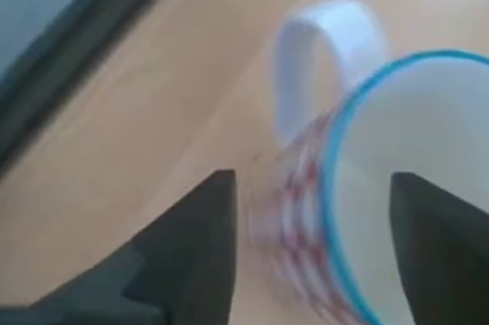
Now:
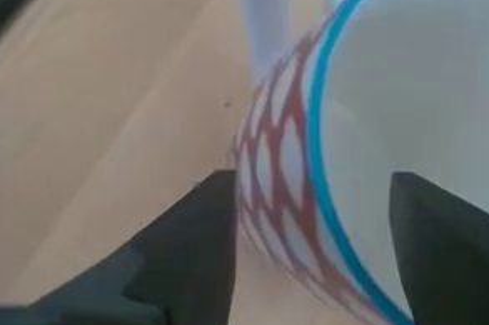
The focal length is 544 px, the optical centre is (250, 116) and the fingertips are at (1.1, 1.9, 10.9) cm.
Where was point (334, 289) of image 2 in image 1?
[342, 309]
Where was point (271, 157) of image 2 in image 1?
[292, 206]
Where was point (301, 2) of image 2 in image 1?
[318, 90]
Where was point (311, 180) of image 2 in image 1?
[324, 226]
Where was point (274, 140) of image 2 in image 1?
[297, 195]
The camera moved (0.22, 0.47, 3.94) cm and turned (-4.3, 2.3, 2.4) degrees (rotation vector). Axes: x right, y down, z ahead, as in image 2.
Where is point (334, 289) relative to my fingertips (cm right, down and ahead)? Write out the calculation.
In image 1: (342, 309)
Lens distortion: small
Without the rotation = (342, 309) rotated by (4.3, -2.3, -2.4) degrees = (325, 260)
Disparity in y = 260 - 289 = -29 px
Pixels from centre = 260 - 116 = 144 px
Depth = (focal length * move down - pixels from centre * move ahead) / disparity = (544 * 0.47 - 144 * 3.94) / (-29) = (255.68 - 567.36) / (-29) = -311.68 / (-29) = 10.7 cm
Right of the camera = (x - centre x) * depth / focal length = (334 - 250) * 10.7 / 544 = 1.7 cm
Down from the camera = (y - centre y) * depth / focal length = (289 - 116) * 10.7 / 544 = 3.4 cm
From the fingertips = (right, down, depth) - fingertips = (1.7, 3.4, 10.7) - (1.1, 1.9, 10.9) = (0.6, 1.5, -0.2) cm
Between the fingers? maybe
